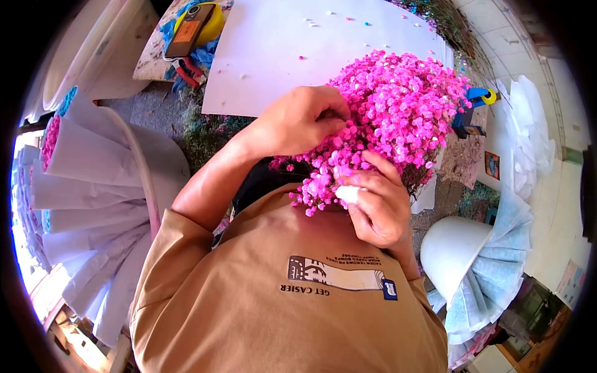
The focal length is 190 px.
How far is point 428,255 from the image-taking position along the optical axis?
119.0 centimetres

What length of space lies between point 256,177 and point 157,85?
1.17 m

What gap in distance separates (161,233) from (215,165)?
131mm

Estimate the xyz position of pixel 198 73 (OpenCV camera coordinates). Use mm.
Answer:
(-243, -276, 322)

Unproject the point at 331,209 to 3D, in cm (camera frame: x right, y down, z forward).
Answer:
(4.5, 2.7, 33.0)

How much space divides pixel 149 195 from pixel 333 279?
1.773 ft

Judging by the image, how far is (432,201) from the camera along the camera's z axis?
1.26 meters

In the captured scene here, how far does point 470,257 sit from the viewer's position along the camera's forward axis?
0.75m

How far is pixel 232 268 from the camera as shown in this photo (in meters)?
0.19

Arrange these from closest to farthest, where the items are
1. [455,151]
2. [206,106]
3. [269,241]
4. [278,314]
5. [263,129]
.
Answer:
[278,314], [263,129], [269,241], [206,106], [455,151]

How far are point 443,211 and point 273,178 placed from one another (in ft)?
5.33

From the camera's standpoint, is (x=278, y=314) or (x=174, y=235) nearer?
(x=278, y=314)

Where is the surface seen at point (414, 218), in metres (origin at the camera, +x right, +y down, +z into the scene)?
(0.834, 0.187, 1.287)

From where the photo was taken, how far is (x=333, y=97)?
7.90 inches

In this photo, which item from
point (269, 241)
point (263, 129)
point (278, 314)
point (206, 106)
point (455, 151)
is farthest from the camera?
point (455, 151)

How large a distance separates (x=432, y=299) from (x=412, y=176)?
225.8 cm

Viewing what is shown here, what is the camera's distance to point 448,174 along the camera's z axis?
1.637 feet

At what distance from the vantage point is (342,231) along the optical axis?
0.28m

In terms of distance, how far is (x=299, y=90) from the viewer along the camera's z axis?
18.4 centimetres

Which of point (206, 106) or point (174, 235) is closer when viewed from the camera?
point (174, 235)

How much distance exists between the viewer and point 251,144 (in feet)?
0.64

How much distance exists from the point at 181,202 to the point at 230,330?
0.20 metres

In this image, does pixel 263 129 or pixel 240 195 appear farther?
pixel 240 195
